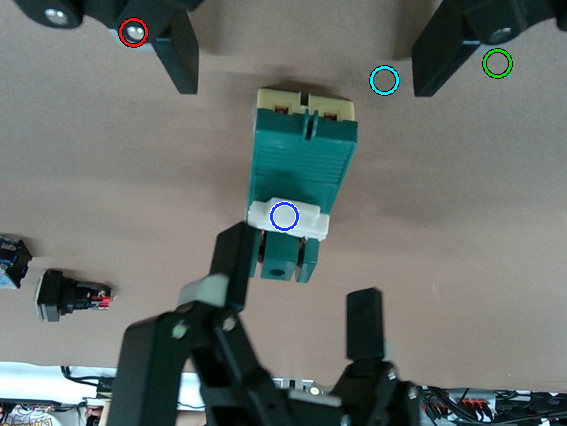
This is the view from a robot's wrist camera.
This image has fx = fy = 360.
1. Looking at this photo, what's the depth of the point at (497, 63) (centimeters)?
Roughly 14.9 centimeters.
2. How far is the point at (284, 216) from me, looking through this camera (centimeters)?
Roughly 16.4 centimeters.
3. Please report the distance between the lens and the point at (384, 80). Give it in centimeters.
Roughly 15.7 centimeters.
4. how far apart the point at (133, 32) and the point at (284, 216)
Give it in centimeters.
Roughly 9.2 centimeters.
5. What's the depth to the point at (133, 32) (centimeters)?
Roughly 10.2 centimeters.
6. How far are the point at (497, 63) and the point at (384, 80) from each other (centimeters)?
Roughly 4.6 centimeters.
